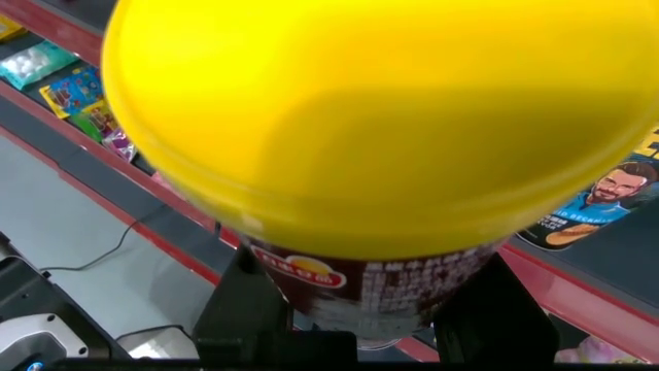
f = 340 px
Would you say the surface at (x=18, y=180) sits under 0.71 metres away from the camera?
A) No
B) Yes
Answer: A
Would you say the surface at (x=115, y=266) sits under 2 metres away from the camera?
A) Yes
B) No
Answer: A
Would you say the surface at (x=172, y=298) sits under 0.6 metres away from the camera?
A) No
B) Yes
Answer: A
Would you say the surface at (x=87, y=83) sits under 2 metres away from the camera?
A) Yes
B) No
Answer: A
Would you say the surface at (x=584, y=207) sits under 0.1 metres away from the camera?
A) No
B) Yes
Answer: A
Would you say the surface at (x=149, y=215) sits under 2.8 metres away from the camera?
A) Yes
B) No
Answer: A
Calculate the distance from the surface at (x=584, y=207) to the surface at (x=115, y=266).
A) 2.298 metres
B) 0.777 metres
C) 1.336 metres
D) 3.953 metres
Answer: C
